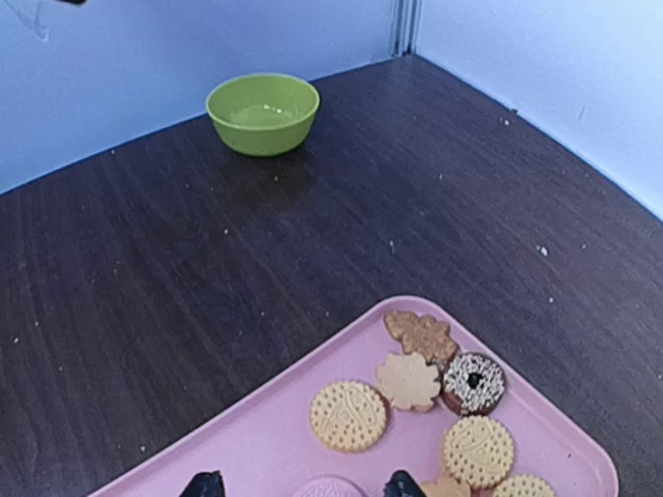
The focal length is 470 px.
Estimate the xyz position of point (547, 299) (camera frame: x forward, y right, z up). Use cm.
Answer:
(36.4, 17.9, -4.2)

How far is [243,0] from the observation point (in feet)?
1.700

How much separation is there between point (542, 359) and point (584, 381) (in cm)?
3.9

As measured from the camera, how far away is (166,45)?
500mm

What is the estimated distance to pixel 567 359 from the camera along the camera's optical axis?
32.6 centimetres

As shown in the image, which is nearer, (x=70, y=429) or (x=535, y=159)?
(x=70, y=429)

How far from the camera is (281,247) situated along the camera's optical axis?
38.8 cm

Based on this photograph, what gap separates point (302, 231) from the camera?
1.324 ft

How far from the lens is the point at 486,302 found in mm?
360

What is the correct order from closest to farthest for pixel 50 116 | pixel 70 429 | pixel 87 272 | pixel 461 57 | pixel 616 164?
pixel 70 429
pixel 87 272
pixel 50 116
pixel 616 164
pixel 461 57

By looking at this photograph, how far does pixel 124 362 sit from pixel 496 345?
26.9 cm

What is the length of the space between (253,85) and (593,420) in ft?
1.485

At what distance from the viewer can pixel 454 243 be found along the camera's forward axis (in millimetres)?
402

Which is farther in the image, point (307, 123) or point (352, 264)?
point (307, 123)

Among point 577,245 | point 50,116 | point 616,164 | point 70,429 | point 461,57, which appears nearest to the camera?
point 70,429

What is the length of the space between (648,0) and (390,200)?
360 millimetres

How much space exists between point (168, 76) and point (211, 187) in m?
0.197

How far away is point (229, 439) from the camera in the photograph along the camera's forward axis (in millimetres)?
273

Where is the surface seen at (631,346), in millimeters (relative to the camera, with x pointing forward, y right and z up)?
(334, 249, -81)

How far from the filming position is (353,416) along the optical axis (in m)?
0.280

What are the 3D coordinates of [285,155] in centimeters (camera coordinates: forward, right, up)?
(47.3, -4.6, 9.4)

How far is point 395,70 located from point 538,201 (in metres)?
0.291

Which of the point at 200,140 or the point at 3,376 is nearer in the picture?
the point at 3,376
